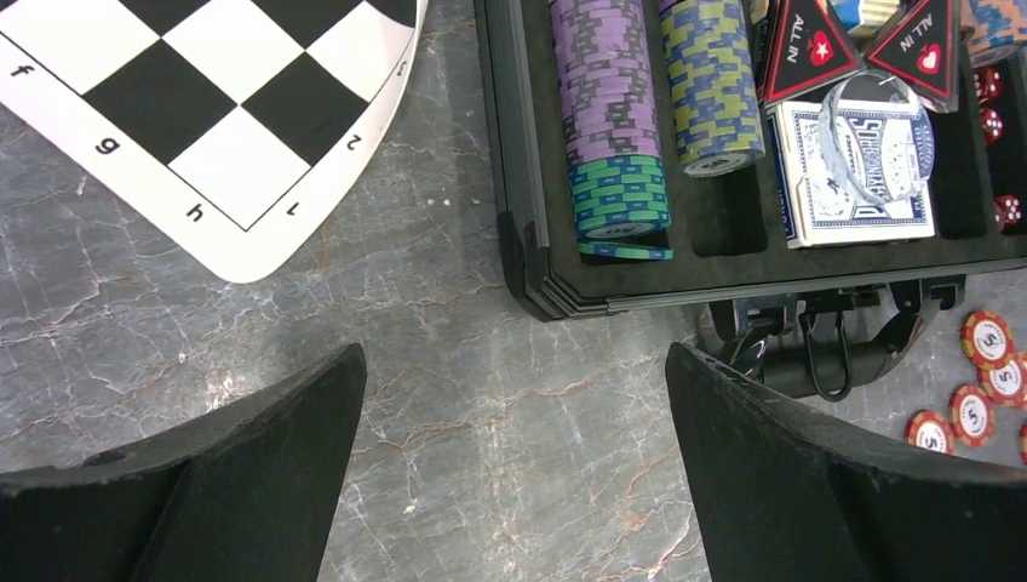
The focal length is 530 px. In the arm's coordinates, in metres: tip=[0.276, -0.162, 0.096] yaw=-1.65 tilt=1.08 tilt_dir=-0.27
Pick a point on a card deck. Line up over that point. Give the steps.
Card deck: pixel (848, 182)
Spot straight below the gripper: (451, 365)
Gap right in the image ~ 0.168 m
Gap up in the image ~ 0.081 m
Image right, in the arm's axes = (cos(yaw), sin(yaw)) = (cos(-1.65), sin(-1.65)) = (-0.079, -0.997)
Image up, in the arm's axes = (-sin(yaw), cos(yaw)) = (0.997, -0.079)
Move = gap right * image right + gap up * image up = 0.168 * (-0.079, -0.997) + 0.081 * (0.997, -0.079) = (0.067, -0.174) m
Goal = tip + move = (0.276, -0.162) + (0.067, -0.174) = (0.343, -0.336) m
Distance to move = sqrt(0.067**2 + (-0.174)**2) = 0.186 m
Already lined up (within 0.02 m)? 0.186 >= 0.02, so no
